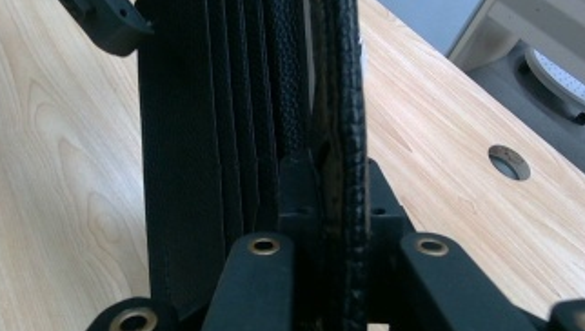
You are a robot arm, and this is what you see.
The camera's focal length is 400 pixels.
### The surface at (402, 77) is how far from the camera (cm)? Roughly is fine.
48 centimetres

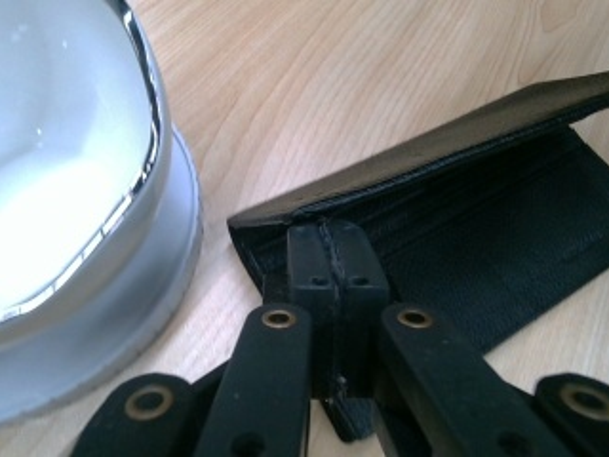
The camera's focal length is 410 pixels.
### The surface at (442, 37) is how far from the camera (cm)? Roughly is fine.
27 centimetres

